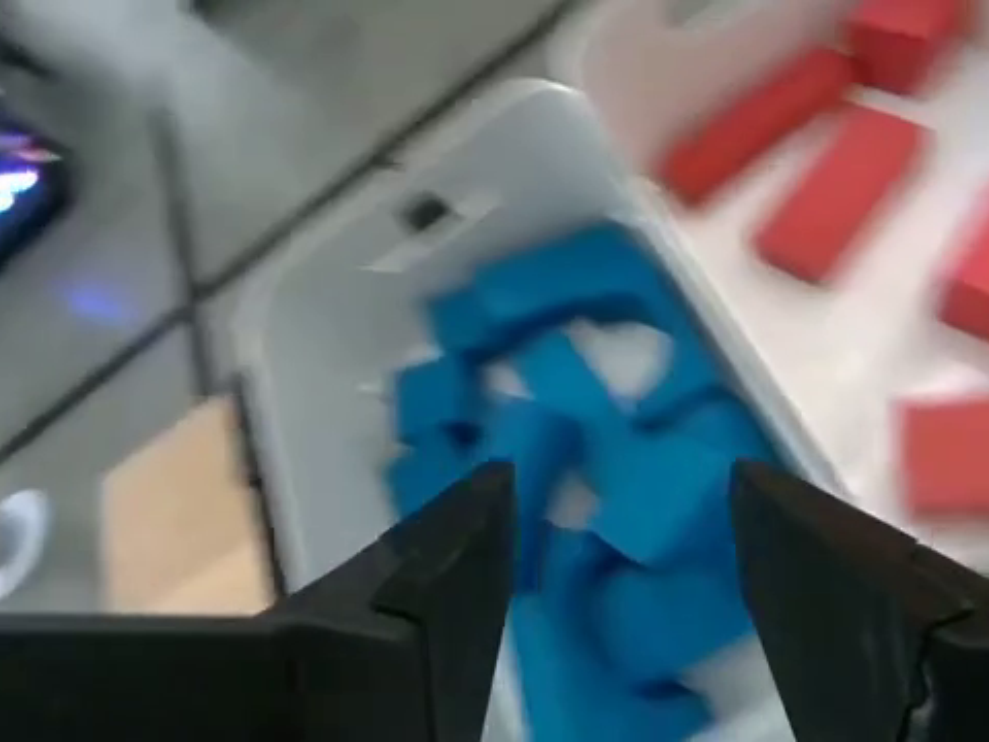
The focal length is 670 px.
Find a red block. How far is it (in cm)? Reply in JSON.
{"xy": [864, 163], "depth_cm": 22.4}
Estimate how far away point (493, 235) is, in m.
0.259
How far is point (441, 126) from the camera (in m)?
1.599
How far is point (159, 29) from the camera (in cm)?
251.9
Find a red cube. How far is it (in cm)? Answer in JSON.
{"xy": [971, 452], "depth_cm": 16.9}
